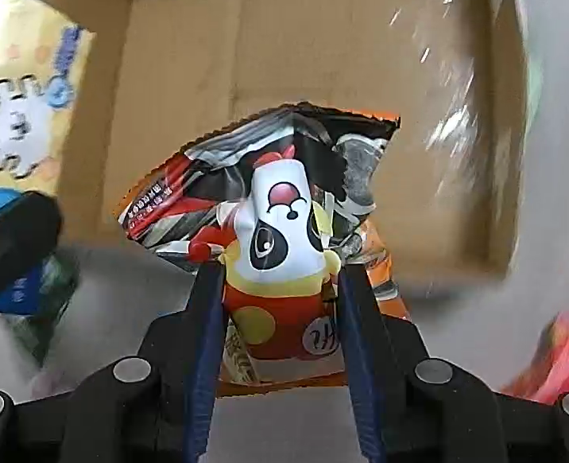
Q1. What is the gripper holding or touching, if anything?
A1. It is holding a shiny, crinkled packet with a cartoon animal on it.

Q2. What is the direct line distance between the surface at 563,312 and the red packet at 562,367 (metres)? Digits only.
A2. 0.036

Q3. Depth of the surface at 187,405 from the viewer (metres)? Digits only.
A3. 0.076

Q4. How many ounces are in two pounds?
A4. 32 ounces

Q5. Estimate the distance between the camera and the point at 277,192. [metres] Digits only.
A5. 0.117

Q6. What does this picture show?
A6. A black two-fingered gripper holds a shiny packet with a cartoon character on it, over an open cardboard box on a pale surface.

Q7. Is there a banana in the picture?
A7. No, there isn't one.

